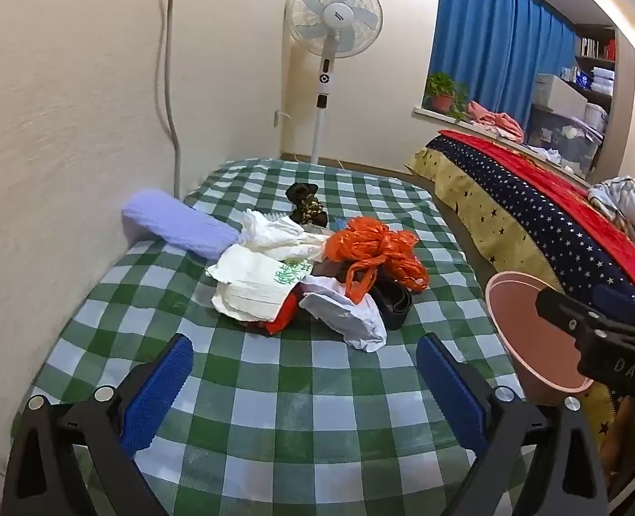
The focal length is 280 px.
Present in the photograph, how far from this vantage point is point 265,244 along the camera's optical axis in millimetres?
282

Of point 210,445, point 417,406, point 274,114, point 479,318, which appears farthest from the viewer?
point 274,114

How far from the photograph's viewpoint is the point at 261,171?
569 mm

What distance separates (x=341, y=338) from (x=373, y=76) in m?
1.533

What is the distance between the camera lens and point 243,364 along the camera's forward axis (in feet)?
0.695

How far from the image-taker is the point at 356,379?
21.9 centimetres

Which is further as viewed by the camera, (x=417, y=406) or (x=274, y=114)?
(x=274, y=114)

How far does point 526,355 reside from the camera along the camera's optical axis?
0.421 metres

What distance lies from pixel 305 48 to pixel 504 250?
115.6cm

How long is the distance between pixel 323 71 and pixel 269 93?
0.343 meters

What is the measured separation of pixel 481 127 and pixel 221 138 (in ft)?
5.377

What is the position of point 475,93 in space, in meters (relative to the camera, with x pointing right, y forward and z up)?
(1.332, 1.783, 1.362)

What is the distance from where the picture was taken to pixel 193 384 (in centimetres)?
18.3

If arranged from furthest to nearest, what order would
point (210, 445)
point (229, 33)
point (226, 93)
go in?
1. point (226, 93)
2. point (229, 33)
3. point (210, 445)

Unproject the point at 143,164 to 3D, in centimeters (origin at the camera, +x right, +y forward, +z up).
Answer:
(-22.5, 30.1, 12.2)

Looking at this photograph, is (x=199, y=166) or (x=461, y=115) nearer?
(x=199, y=166)

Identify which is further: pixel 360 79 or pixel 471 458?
pixel 360 79

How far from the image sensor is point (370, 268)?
0.293 meters

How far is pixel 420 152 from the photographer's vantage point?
116.6cm

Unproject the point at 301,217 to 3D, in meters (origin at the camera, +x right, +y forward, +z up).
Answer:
(-0.022, 0.392, 0.056)

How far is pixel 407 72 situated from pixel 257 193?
1371 millimetres

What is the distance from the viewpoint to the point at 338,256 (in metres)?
0.283

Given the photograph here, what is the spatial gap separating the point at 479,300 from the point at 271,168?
478 mm
